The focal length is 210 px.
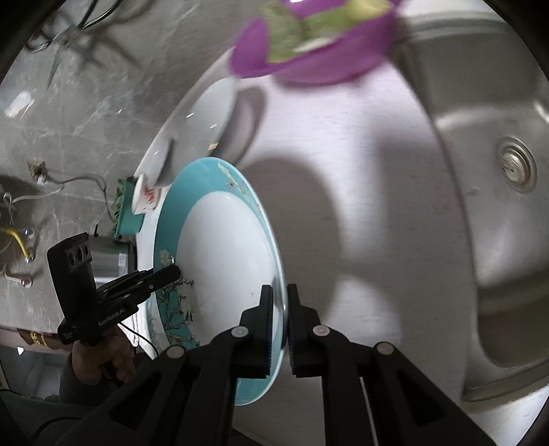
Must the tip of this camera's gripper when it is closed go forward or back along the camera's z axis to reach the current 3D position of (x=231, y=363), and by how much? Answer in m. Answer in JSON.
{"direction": "back", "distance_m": 0.066}

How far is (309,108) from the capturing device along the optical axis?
208mm

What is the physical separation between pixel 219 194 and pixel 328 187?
0.335 ft

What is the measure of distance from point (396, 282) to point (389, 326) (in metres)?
0.036

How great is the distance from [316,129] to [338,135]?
0.029 meters

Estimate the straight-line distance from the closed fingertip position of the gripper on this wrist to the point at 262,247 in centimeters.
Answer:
4.0

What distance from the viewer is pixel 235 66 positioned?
0.565ft

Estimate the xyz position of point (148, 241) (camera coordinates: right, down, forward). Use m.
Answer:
(-0.374, 0.010, 0.540)

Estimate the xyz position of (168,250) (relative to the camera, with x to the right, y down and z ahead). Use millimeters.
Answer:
(-137, 15, 247)

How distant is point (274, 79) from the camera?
0.835 feet

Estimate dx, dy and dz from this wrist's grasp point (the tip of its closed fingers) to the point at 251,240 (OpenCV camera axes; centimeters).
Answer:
(-1.9, -3.5, 3.5)

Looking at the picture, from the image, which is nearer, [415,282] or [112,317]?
[415,282]

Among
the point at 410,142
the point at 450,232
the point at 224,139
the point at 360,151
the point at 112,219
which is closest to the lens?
the point at 450,232

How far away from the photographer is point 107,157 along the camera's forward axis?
1.567 feet

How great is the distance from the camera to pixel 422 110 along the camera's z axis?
12.6 cm

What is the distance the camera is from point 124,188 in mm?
533

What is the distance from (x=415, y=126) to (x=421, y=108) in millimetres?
23

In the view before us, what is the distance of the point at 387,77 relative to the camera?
145 millimetres

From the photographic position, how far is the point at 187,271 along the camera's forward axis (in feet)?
0.781

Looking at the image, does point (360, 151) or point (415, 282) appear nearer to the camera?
point (415, 282)

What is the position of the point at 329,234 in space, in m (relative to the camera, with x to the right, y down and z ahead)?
(0.048, -0.003, 0.182)

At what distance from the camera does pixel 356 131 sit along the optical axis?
170mm

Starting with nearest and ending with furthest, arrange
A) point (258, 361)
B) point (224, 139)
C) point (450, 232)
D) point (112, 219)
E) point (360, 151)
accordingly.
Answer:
point (258, 361)
point (450, 232)
point (360, 151)
point (224, 139)
point (112, 219)

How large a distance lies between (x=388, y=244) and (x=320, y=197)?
78 millimetres

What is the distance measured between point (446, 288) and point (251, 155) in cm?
26.3

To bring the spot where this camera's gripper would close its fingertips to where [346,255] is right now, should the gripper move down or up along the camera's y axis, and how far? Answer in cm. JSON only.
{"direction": "up", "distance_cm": 2.2}
